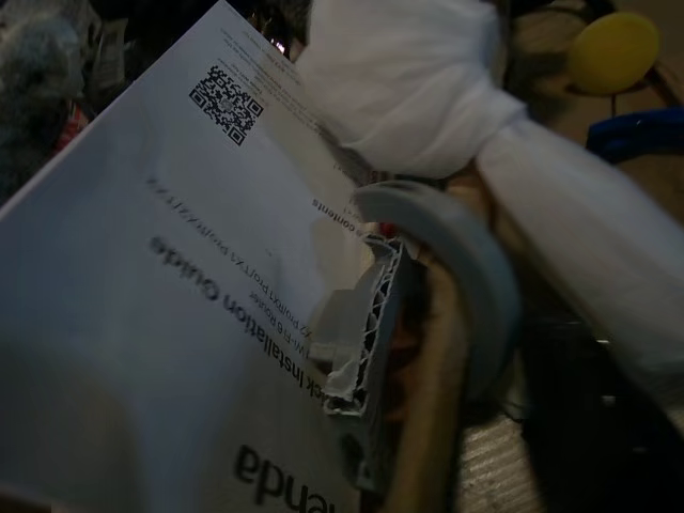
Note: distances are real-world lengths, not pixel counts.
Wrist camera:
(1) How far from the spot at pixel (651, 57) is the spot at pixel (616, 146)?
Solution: 4.6 cm
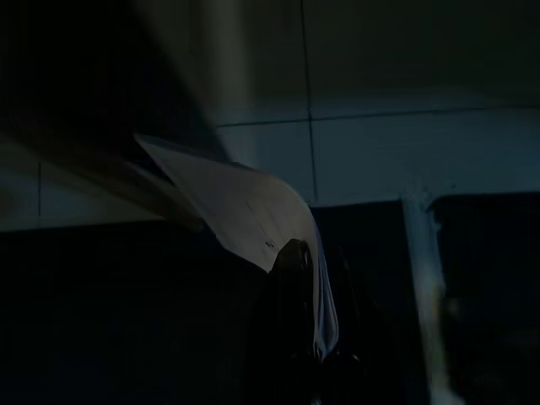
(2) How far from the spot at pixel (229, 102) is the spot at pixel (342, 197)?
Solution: 32.6 cm
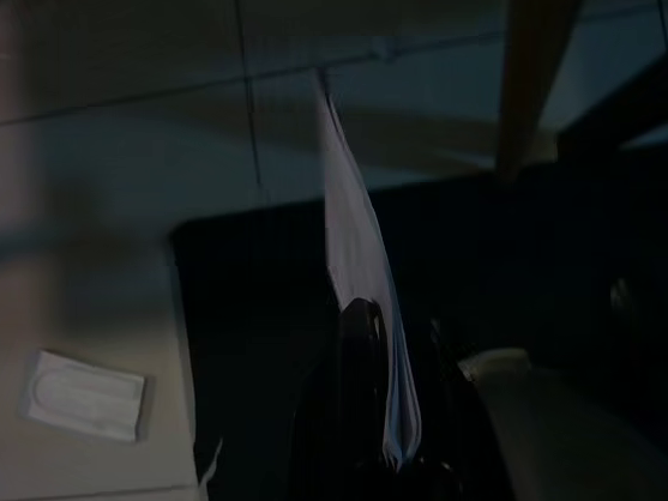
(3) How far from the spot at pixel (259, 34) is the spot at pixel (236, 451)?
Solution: 57.8 cm
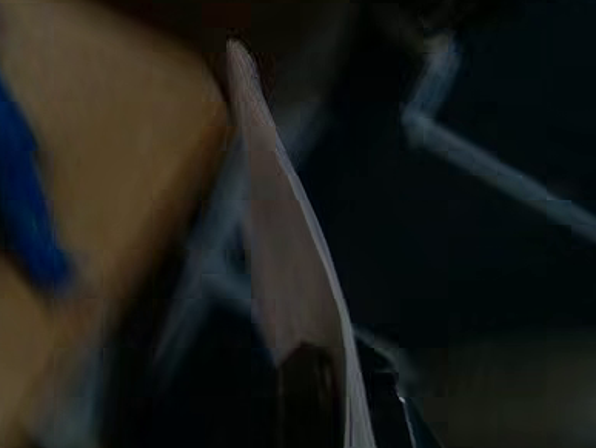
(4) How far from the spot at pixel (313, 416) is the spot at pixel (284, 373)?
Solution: 0.9 cm
